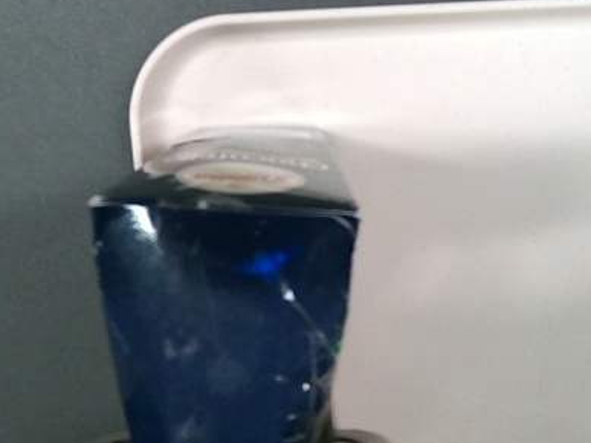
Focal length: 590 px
Work out how far the cookie box seen at (x=226, y=335) is from the surface at (x=463, y=407).
A: 12.7 cm
B: 24.4 cm
C: 47.0 cm
A

If you measured straight from the surface at (x=196, y=124) to the surface at (x=322, y=350) with a ruler, what would you get?
A: 9.8 cm
B: 16.6 cm
C: 5.8 cm
A

What's the depth to the cookie box seen at (x=226, y=335)?
A: 13.5 cm
B: 8.4 cm
C: 5.1 cm
B

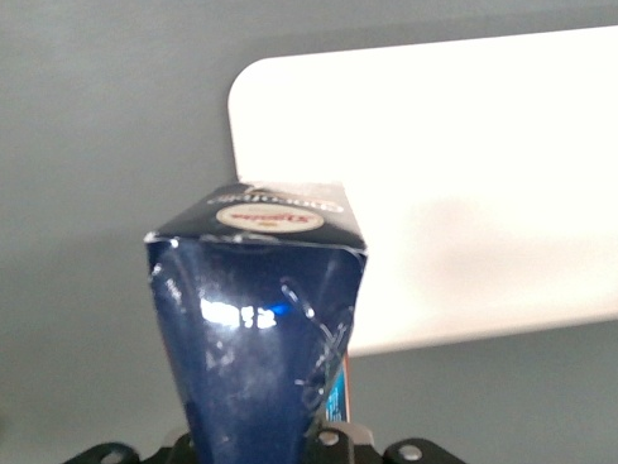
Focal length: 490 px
Work out how far the cookie box seen at (x=260, y=345) is from the surface at (x=177, y=225).
A: 2.8 cm
B: 6.0 cm
C: 13.0 cm
D: 28.2 cm
A

If you measured straight from the surface at (x=219, y=403) to the surface at (x=240, y=264) with a ruler, what would you get?
A: 2.6 cm
B: 3.7 cm
C: 5.3 cm
D: 7.6 cm
A

What's the depth to the surface at (x=240, y=264)?
A: 5.1 cm
B: 3.2 cm
C: 13.5 cm
D: 8.3 cm
D

